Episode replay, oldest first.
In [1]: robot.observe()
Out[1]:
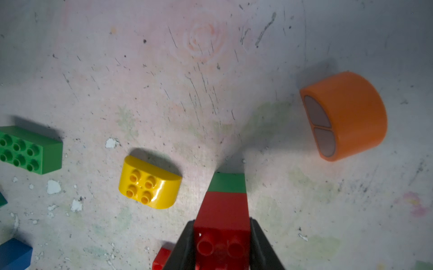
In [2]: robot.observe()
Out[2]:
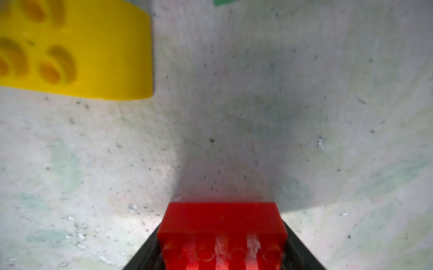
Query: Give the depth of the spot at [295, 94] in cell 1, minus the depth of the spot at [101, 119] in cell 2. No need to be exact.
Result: 6 centimeters
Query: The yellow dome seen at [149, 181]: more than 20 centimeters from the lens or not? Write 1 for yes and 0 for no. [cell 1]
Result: 0
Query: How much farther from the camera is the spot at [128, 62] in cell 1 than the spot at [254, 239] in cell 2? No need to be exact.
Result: 8 centimeters
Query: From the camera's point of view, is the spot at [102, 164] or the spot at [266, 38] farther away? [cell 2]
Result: The spot at [102, 164]
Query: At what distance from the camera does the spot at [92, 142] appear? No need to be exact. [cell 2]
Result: 8 centimeters
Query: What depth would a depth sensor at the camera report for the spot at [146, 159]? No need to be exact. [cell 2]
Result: 9 centimeters
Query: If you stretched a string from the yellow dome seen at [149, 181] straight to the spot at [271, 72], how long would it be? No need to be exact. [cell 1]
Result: 15 centimeters
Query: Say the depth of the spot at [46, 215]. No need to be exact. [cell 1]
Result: 20 centimeters
